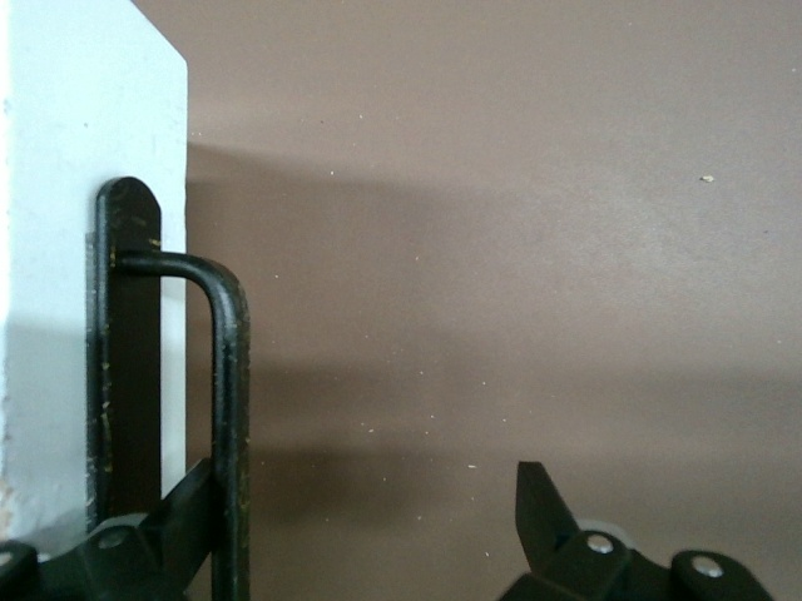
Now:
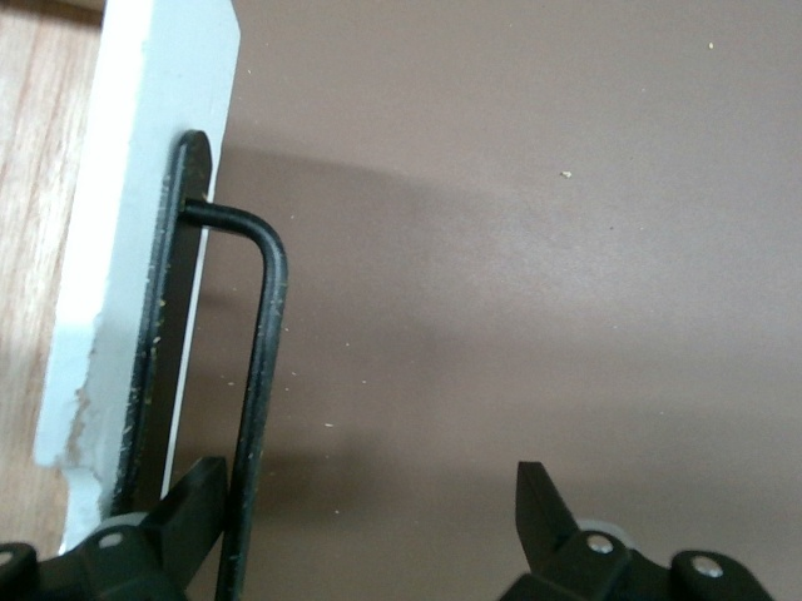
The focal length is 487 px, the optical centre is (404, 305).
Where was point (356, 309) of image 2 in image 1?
[488, 345]
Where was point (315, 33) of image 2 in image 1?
[421, 63]
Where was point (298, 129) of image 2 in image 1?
[413, 165]
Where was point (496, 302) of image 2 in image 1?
[637, 325]
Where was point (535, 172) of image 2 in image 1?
[670, 179]
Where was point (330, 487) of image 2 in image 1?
[475, 529]
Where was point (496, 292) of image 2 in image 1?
[637, 314]
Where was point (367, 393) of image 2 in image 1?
[506, 431]
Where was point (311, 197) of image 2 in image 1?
[432, 233]
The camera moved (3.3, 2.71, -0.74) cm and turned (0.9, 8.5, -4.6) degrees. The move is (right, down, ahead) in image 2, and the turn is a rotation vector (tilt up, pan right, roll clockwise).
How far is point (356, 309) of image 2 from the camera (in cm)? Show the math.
Same point in image 1: (488, 345)
Lens distortion: small
With the camera's turn undone = (488, 345) rotated by (-0.9, -8.5, 4.6) degrees = (411, 356)
Disparity in x = 411 - 356 = 55 px
Pixels from centre = 411 - 404 = 7 px
Depth = (focal length * move right - pixels from centre * move ahead) / disparity = (487 * 3.3 - 7 * (-0.74)) / 55 = (1607.1 - (-5.18)) / 55 = 1612.28 / 55 = 29.3 cm
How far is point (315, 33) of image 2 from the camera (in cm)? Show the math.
Same point in image 1: (421, 63)
Lens distortion: small
With the camera's turn undone = (421, 63) rotated by (-0.9, -8.5, 4.6) degrees = (368, 71)
Disparity in x = 368 - 315 = 53 px
Pixels from centre = 368 - 404 = -36 px
Depth = (focal length * move right - pixels from centre * move ahead) / disparity = (487 * 3.3 - (-36) * (-0.74)) / 53 = (1607.1 - 26.64) / 53 = 1580.46 / 53 = 29.8 cm
